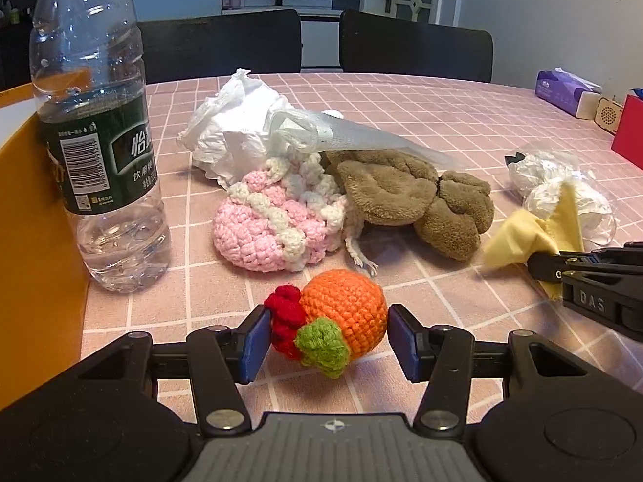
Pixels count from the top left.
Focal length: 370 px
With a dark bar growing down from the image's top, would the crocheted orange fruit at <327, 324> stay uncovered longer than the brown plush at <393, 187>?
Yes

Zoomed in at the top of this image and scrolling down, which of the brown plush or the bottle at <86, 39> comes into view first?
The bottle

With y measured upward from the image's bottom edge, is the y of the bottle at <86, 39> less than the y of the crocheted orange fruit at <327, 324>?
No

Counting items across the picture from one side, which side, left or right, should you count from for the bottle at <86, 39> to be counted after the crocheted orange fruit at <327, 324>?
Right

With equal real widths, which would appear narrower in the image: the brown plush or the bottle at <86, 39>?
The brown plush

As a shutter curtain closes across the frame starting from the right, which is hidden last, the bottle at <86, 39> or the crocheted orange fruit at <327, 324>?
The bottle

